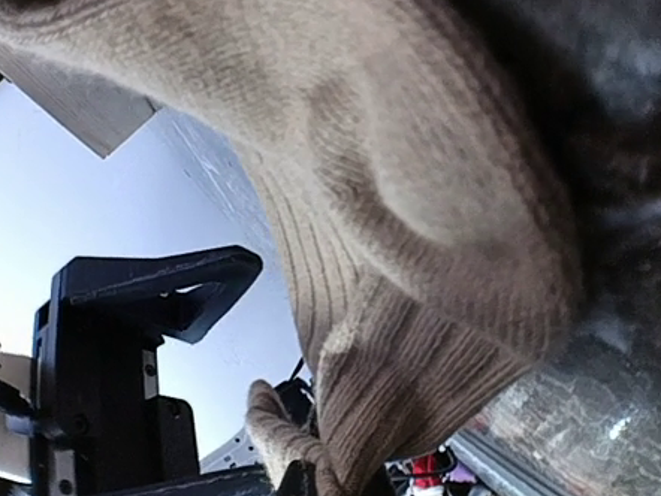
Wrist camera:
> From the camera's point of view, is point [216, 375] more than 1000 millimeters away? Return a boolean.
False
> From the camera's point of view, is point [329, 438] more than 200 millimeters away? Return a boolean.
False
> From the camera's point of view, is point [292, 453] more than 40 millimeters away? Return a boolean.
True
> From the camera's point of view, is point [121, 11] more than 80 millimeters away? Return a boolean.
False
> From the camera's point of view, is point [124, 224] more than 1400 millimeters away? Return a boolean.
False
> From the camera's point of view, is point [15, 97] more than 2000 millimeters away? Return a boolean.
False
